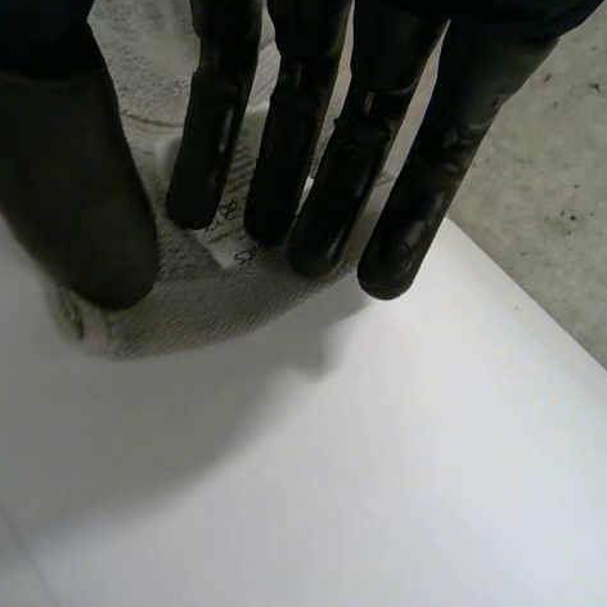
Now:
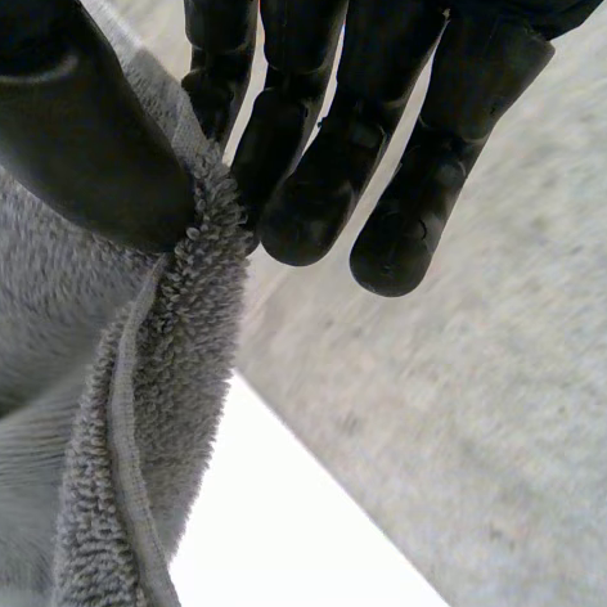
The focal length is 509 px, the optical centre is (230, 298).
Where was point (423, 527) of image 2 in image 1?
out of view
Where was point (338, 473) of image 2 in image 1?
[539, 288]
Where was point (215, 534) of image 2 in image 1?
[436, 315]
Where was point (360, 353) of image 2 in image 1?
[597, 115]
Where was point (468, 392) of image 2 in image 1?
out of view
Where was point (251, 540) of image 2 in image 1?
[478, 333]
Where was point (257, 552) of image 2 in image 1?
[489, 348]
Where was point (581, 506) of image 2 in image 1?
out of view
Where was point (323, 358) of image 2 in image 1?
[532, 130]
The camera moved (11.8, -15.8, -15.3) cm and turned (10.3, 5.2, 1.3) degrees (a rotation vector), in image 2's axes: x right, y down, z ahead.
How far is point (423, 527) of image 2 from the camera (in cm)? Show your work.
In image 1: out of view, so can't triangulate
Estimated depth ≈ 62.5 cm
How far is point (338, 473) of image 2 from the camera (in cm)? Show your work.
In image 1: (539, 288)
Lens distortion: small
With the camera's turn undone = (539, 288) rotated by (-10.3, -5.2, -1.3) degrees = (483, 372)
Shift in x = 483 - 338 = 145 px
Pixels from centre = 483 - 230 = 253 px
Depth = (focal length · move right - pixels from centre · move ahead) / shift = (509 · 11.8 - 253 · (-15.3)) / 145 = (6006.2 - (-3870.9)) / 145 = 9877.1 / 145 = 68.1 cm
